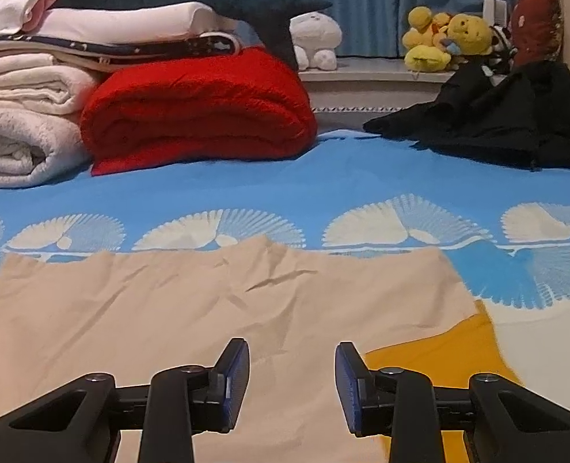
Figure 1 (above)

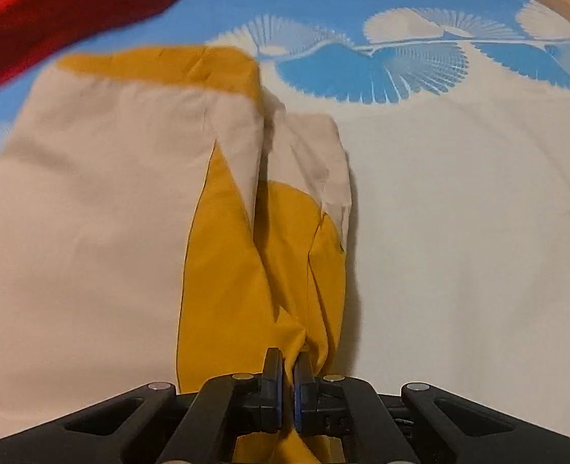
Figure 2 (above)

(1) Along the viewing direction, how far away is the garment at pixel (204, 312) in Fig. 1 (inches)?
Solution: 15.1 in
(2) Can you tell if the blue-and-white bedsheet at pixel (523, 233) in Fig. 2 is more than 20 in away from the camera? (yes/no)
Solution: No
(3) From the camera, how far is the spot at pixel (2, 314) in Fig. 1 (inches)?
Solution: 17.6 in
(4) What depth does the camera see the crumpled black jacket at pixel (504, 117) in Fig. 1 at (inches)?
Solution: 38.0 in
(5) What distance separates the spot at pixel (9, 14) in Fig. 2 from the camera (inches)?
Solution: 25.2 in
